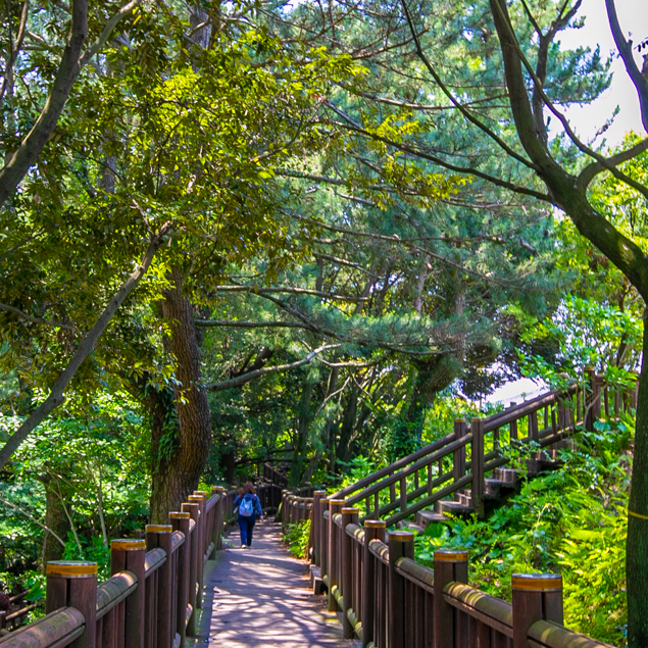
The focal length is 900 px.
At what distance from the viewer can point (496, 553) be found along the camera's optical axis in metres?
10.1

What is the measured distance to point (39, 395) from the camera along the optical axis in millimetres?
14407

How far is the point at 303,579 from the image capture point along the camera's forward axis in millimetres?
14705

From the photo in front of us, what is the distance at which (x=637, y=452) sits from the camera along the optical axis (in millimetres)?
5274

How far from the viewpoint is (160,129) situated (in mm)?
7640

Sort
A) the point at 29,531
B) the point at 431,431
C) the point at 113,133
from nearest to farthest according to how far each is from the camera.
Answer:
the point at 113,133 < the point at 29,531 < the point at 431,431

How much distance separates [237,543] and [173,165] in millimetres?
16537

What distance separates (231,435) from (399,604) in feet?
95.2

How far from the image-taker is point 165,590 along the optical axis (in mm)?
5948

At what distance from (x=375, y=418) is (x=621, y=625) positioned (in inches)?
942

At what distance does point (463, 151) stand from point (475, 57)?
1474 mm

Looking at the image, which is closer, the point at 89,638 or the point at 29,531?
the point at 89,638

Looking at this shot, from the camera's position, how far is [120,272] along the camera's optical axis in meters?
8.43

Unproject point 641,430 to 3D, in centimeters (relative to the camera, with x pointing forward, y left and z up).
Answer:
(524, -182, -61)

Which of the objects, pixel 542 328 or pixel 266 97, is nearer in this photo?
pixel 266 97

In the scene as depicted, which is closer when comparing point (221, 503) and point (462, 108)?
point (462, 108)

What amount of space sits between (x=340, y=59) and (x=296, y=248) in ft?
5.71

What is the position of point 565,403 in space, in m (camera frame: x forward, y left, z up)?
(13.18, -3.49, -1.15)

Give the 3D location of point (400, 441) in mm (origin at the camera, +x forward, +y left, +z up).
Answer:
(21994, -1848, -2839)

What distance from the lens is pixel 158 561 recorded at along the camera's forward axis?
217 inches

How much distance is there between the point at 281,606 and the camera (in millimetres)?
11326

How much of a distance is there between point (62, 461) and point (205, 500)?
3.00 meters

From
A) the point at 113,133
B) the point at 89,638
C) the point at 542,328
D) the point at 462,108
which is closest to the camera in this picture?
the point at 89,638
